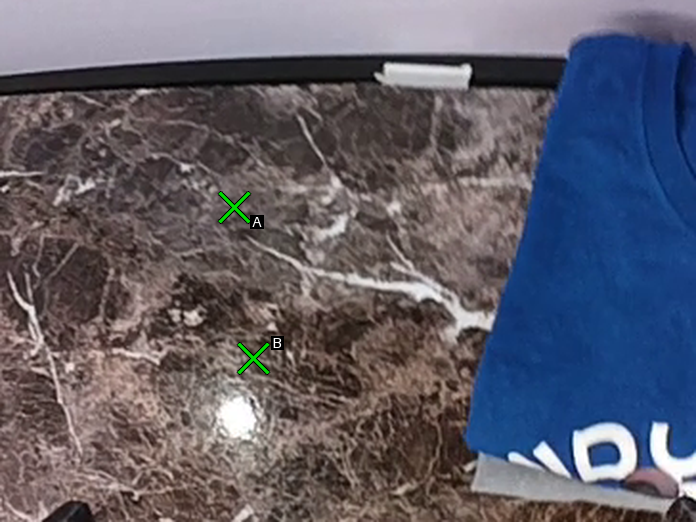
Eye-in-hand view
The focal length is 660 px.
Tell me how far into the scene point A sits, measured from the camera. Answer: 16.7 inches
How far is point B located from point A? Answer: 4.0 inches
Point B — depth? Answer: 15.2 inches
